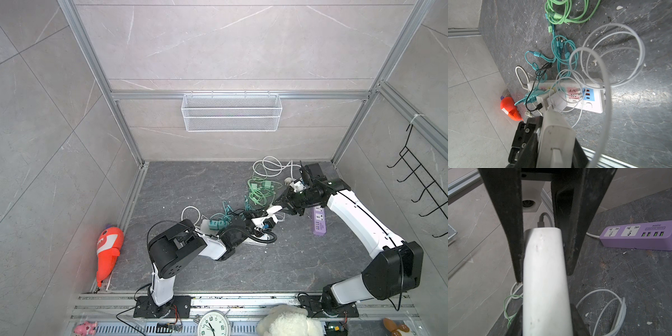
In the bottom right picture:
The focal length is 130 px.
Is the purple power strip at [641, 235] less than 0.5 metres from the gripper's fingertips? (yes/no)

Yes

I want to know the distance between the gripper fingertips and the white charger plug at [545, 294]. Tell me briefly.

Looks like 0.035 metres.

